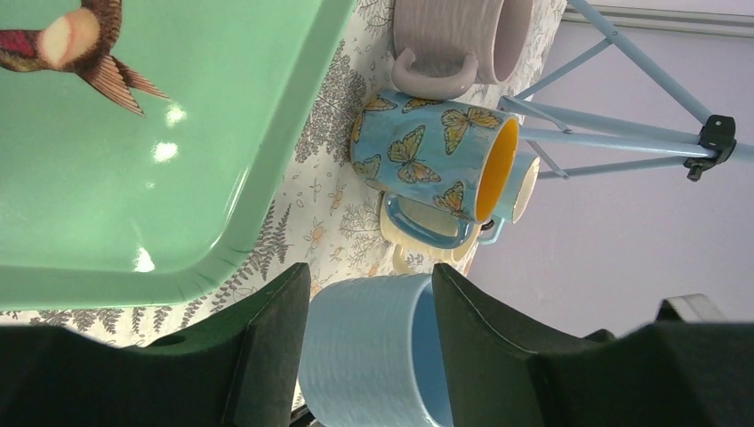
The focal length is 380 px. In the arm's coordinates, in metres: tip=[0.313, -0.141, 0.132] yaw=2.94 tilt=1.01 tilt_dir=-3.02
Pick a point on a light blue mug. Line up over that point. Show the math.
Light blue mug: at (372, 382)
Where the gripper would land: (190, 183)
Gap right in the image ≈ 0.005 m
Gap up in the image ≈ -0.089 m
Image right, in the arm's axes = (cos(yaw), sin(yaw)) = (cos(2.94), sin(2.94)) = (-0.980, 0.200)
Image up, in the arm's axes = (-sin(yaw), cos(yaw)) = (-0.200, -0.980)
Move = gap right * image right + gap up * image up = 0.005 * (-0.980, 0.200) + (-0.089) * (-0.200, -0.980) = (0.013, 0.088) m
Target = tip + move = (0.313, -0.141) + (0.013, 0.088) = (0.326, -0.053) m
Length of the move = sqrt(0.013^2 + 0.088^2) = 0.089 m
Lined up already (within 0.02 m)? 0.089 >= 0.02, so no
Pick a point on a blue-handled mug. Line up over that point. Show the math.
Blue-handled mug: at (522, 178)
Where the gripper would land: (190, 183)
Gap right in the image ≈ 0.296 m
Gap up in the image ≈ -0.097 m
Image right, in the arm's axes = (cos(yaw), sin(yaw)) = (cos(2.94), sin(2.94)) = (-0.980, 0.200)
Image up, in the arm's axes = (-sin(yaw), cos(yaw)) = (-0.200, -0.980)
Move = gap right * image right + gap up * image up = 0.296 * (-0.980, 0.200) + (-0.097) * (-0.200, -0.980) = (-0.271, 0.154) m
Target = tip + move = (0.313, -0.141) + (-0.271, 0.154) = (0.042, 0.013) m
Length of the move = sqrt((-0.271)^2 + 0.154^2) = 0.312 m
Lined up already (within 0.02 m)? 0.312 >= 0.02, so no
